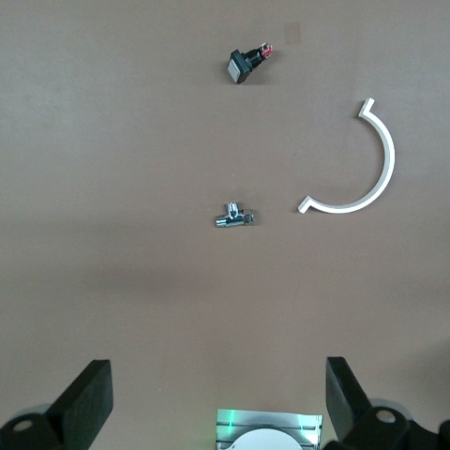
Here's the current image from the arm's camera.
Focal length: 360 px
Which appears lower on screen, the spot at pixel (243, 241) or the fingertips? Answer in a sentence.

In the camera image, the fingertips appear lower than the spot at pixel (243, 241).

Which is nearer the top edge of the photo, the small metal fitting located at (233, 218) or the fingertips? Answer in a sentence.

The small metal fitting located at (233, 218) is closer to the top edge than the fingertips.

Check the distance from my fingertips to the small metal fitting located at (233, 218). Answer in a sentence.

Distance is 413 mm.

